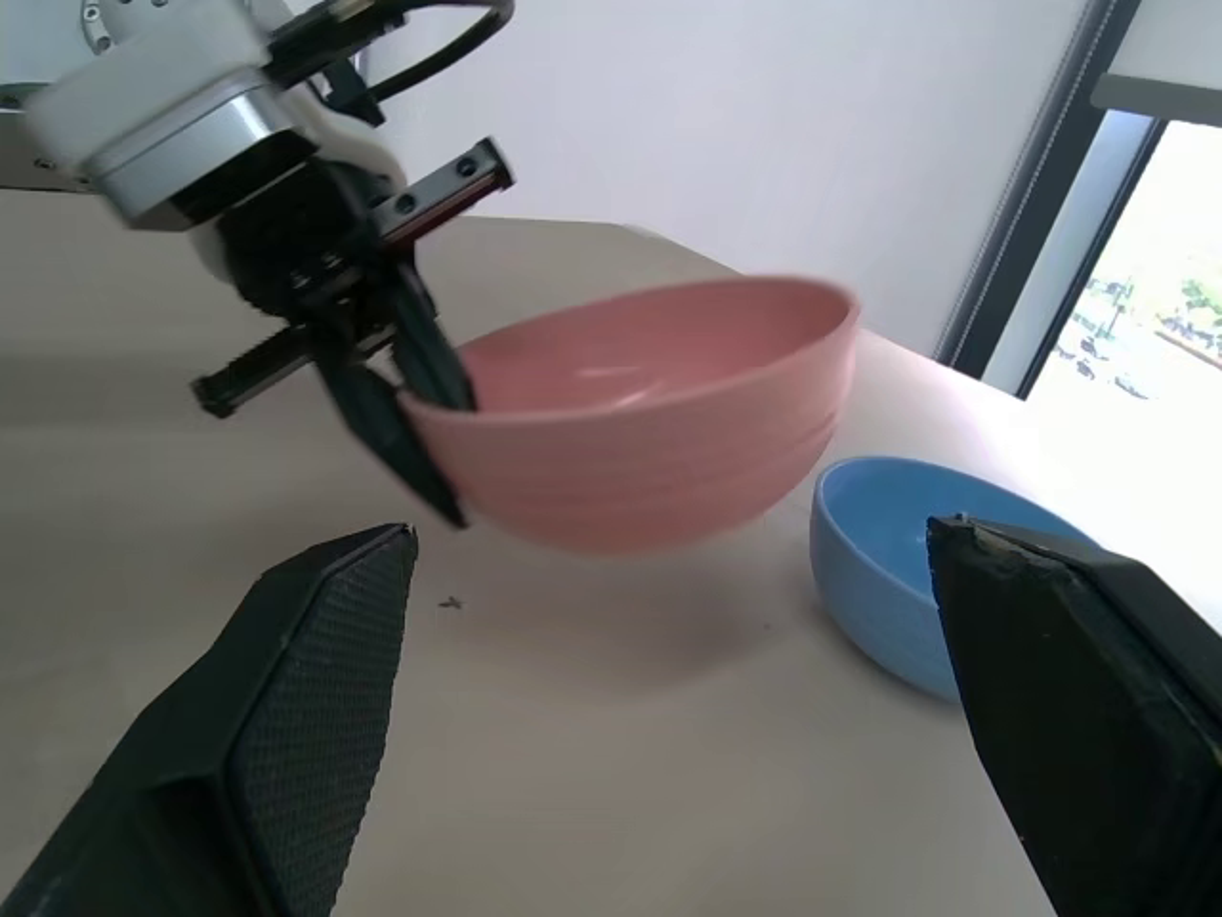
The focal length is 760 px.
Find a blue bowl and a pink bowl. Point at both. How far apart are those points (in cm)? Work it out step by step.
Blue bowl: pixel (875, 505), depth ≈ 33.2 cm
Pink bowl: pixel (646, 419), depth ≈ 16.9 cm
Difference across the image ≈ 11.5 cm
Depth difference = 33.2 - 16.9 = 16.3 cm
Distance = sqrt(difference across the image^2 + depth difference^2) = sqrt(11.5^2 + 16.3^2) = 19.9 cm
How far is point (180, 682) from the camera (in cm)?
6.4
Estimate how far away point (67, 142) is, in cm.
14.5
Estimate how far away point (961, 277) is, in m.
1.04
